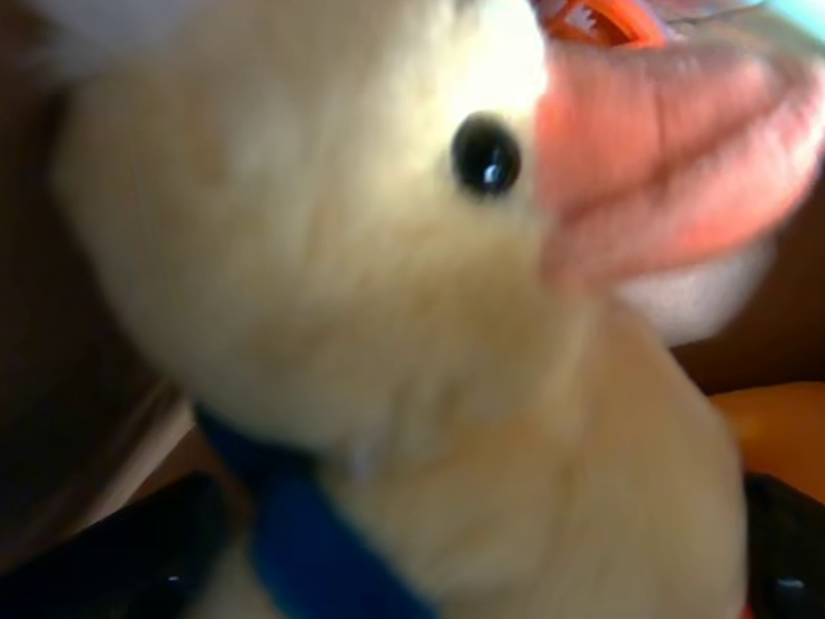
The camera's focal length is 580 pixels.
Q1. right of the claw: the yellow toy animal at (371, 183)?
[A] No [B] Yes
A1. A

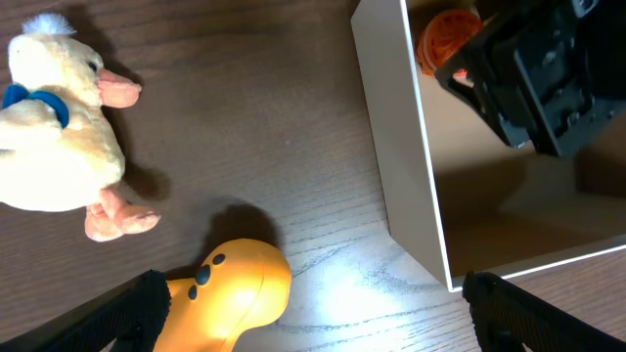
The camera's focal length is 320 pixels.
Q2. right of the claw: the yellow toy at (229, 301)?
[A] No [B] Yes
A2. A

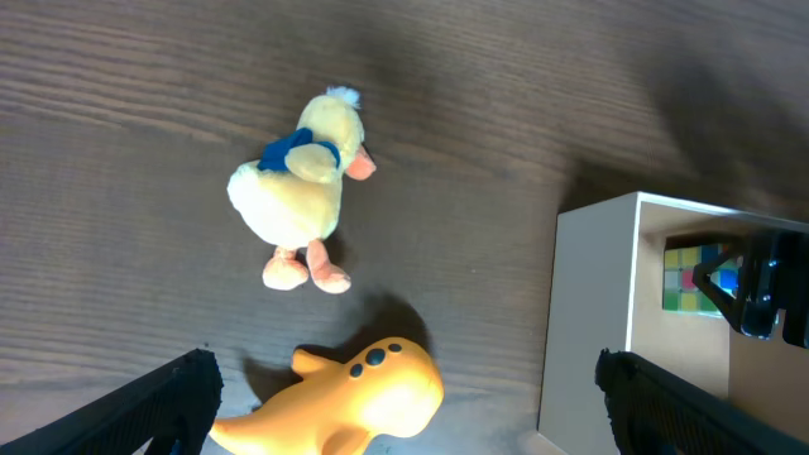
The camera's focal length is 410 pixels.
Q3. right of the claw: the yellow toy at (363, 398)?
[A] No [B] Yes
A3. A

